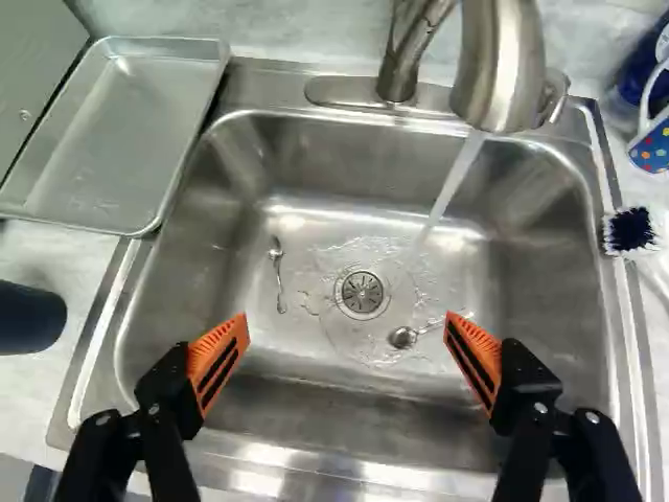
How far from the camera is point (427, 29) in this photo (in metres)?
0.231

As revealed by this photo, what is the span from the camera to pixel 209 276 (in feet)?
1.314

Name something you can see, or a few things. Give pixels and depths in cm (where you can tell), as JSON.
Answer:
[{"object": "spotted blue mug", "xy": [655, 150]}, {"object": "tray", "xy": [116, 130], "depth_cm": 35.1}, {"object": "dark blue cylindrical cup", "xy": [28, 319]}, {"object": "sink", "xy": [544, 263], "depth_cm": 36.8}]

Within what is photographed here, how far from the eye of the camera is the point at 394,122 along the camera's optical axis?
0.354 metres

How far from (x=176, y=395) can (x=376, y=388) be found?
40.0cm

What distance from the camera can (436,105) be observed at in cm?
35.6

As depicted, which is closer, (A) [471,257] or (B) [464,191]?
(B) [464,191]

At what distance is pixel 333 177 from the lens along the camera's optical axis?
45.7 cm

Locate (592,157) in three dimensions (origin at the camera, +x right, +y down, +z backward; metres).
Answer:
(0.339, -0.144, -0.333)

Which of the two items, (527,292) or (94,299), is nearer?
(94,299)

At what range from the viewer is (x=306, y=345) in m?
0.477

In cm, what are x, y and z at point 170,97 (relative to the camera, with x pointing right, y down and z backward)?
(-25.8, -24.5, -36.6)

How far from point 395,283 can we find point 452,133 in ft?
0.922

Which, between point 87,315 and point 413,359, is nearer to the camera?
point 87,315

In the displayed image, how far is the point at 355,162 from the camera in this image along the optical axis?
0.421m

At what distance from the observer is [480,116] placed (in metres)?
0.143

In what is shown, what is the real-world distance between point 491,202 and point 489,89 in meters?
0.346

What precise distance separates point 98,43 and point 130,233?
356 mm
